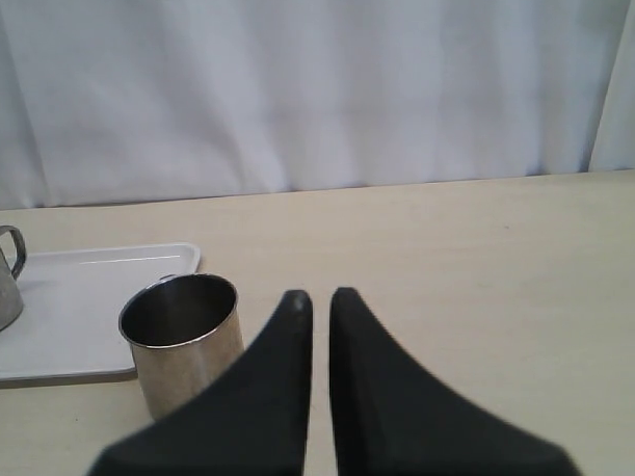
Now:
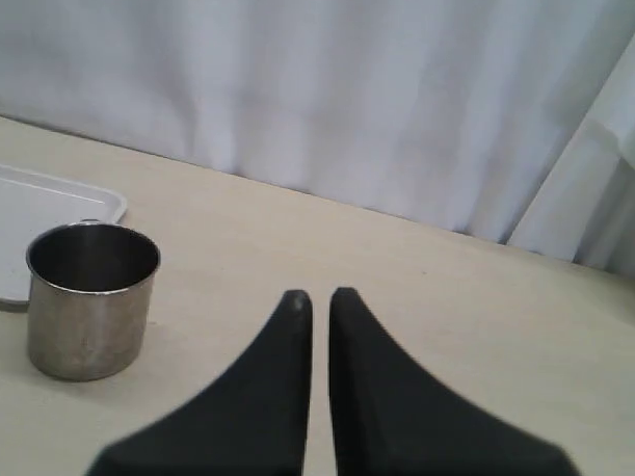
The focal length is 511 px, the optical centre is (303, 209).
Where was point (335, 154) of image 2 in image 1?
[379, 139]
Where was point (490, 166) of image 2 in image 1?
[542, 98]
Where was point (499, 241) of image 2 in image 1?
[579, 170]
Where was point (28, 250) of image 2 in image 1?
[119, 322]
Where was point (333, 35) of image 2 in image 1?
[339, 27]
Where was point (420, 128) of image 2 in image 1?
[456, 85]
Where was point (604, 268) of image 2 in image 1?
out of view
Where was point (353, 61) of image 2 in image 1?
[367, 45]
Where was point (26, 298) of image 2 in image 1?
[133, 365]
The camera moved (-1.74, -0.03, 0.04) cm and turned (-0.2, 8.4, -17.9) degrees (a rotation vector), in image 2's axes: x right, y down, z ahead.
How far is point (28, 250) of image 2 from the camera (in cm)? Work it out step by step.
Same point in image 1: (119, 322)
Lens distortion: small
With the camera's turn undone = (119, 322) rotated by (0.2, -8.4, 17.9) degrees = (2, 250)
Parallax in x = 2 - 28 = -26 px
Pixels from centre = 2 - 303 = -301 px
Depth = (focal length · move right - pixels from centre · move ahead) / parallax = (511 · (-1.74) - (-301) · 0.04) / (-26) = (-889.14 - (-12.04)) / (-26) = -877.1 / (-26) = 33.7 cm
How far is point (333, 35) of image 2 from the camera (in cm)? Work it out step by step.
Same point in image 1: (339, 27)
Lens distortion: small
With the camera's turn undone = (339, 27) rotated by (0.2, -8.4, 17.9) degrees = (319, 35)
Parallax in x = 319 - 333 = -14 px
Pixels from centre = 319 - 303 = 16 px
Depth = (focal length · move right - pixels from centre · move ahead) / parallax = (511 · (-1.74) - 16 · 0.04) / (-14) = (-889.14 - 0.64) / (-14) = -889.78 / (-14) = 63.6 cm
